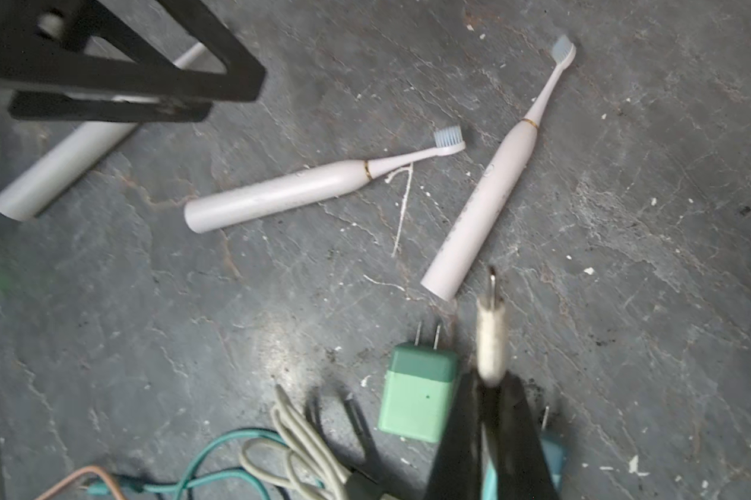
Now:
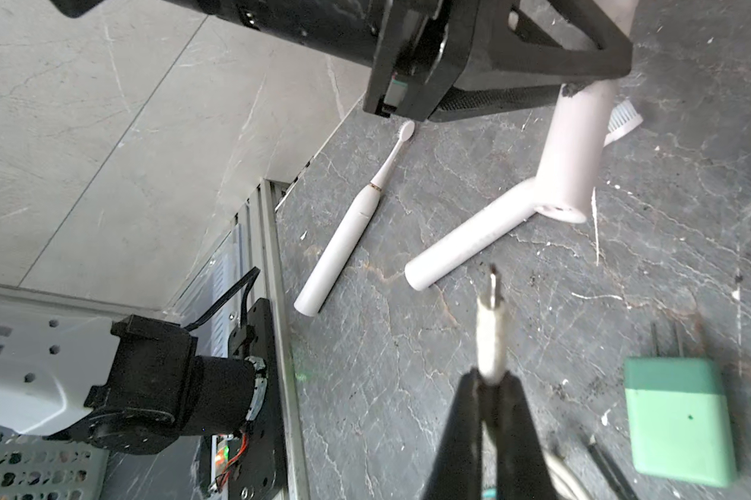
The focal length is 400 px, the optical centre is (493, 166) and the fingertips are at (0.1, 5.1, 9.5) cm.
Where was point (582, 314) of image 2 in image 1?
[368, 295]
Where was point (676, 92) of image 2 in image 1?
[497, 131]
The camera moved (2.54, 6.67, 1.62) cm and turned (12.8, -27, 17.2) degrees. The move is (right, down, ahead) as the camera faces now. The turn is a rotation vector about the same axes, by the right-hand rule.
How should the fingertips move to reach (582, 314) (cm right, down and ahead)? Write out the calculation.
Same point in image 1: (368, 295)
Lens distortion: small
With the camera's turn undone = (368, 295) rotated by (-12.8, 27, -17.2) degrees = (619, 407)
Shift in y = 407 - 314 = 93 px
Pixels from centre = 407 - 166 = 241 px
Depth = (focal length * move down - pixels from centre * move ahead) / shift = (400 * 6.67 - 241 * 1.62) / 93 = (2668 - 390.42) / 93 = 2277.58 / 93 = 24.5 cm
Right of the camera: about 5.4 cm
Down from the camera: about 8.5 cm
Offset = (right, down, depth) - fingertips = (5.4, 8.5, 24.5) - (0.1, 5.1, 9.5) = (5.3, 3.4, 15.0) cm
Would closing now pinch that exact spot? no
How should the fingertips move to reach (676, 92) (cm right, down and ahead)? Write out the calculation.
Same point in image 1: (497, 131)
Lens distortion: small
With the camera's turn undone = (497, 131) rotated by (-12.8, 27, -17.2) degrees = (702, 192)
Shift in y = 192 - 92 = 100 px
Pixels from centre = 192 - 166 = 26 px
Depth = (focal length * move down - pixels from centre * move ahead) / shift = (400 * 6.67 - 26 * 1.62) / 100 = (2668 - 42.12) / 100 = 2625.88 / 100 = 26.3 cm
Right of the camera: about 12.1 cm
Down from the camera: about -4.6 cm
Offset = (right, down, depth) - fingertips = (12.1, -4.6, 26.3) - (0.1, 5.1, 9.5) = (12.0, -9.7, 16.8) cm
Would closing now pinch that exact spot? no
